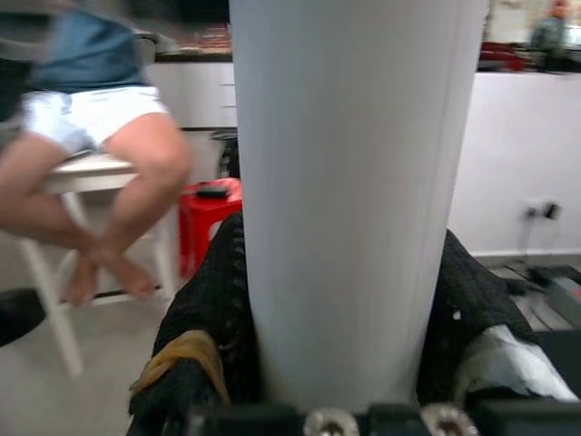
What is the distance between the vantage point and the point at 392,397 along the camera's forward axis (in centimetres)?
6.3

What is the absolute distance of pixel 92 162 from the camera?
0.873 m

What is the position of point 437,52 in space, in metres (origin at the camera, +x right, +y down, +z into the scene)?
(0.022, -0.025, 0.056)

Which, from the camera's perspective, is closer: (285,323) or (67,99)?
(285,323)

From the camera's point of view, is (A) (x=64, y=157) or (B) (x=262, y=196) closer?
(B) (x=262, y=196)

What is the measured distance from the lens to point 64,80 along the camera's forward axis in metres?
0.862

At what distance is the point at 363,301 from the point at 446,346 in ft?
0.060

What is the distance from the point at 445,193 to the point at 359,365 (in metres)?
0.030

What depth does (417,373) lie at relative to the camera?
65mm

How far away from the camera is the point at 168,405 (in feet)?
0.198

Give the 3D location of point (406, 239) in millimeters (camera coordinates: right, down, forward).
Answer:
(17, 4, 54)

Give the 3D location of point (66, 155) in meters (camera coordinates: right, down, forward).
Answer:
(-0.529, -0.135, 0.857)

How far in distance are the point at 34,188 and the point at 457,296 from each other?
0.985 meters

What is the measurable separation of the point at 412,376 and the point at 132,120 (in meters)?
0.938

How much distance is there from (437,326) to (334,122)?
3.8cm

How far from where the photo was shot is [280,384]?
0.063m

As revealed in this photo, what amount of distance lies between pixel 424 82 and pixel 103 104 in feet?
3.200

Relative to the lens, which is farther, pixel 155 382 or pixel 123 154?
pixel 123 154

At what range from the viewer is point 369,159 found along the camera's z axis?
0.181 ft

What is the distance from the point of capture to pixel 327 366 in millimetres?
59

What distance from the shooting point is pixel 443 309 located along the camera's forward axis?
61mm
